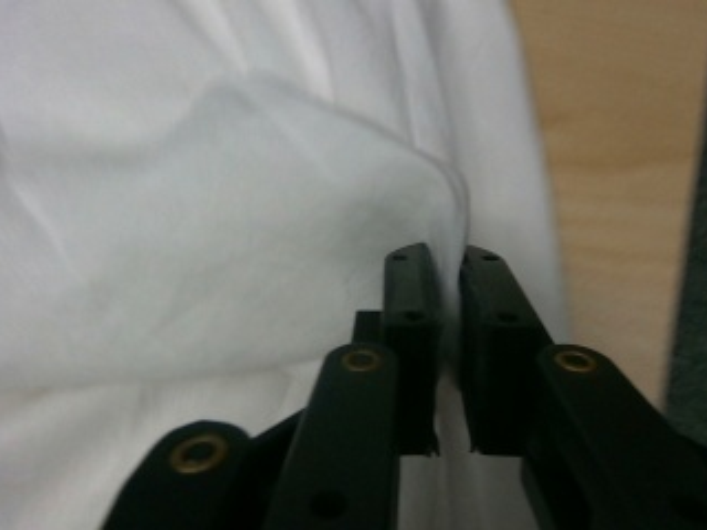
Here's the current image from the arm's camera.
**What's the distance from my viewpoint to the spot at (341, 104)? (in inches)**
Roughly 6.8 inches.

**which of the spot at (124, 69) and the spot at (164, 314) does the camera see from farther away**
The spot at (124, 69) is further away.

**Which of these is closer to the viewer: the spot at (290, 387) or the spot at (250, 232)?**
The spot at (290, 387) is closer to the camera.

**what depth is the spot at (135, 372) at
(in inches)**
Looks like 5.9 inches.

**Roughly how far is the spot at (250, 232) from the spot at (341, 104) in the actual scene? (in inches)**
Somewhere around 2.2 inches.

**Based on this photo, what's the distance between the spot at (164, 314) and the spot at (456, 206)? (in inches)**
Just about 3.8 inches.

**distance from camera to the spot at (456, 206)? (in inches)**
The depth is 5.3 inches.

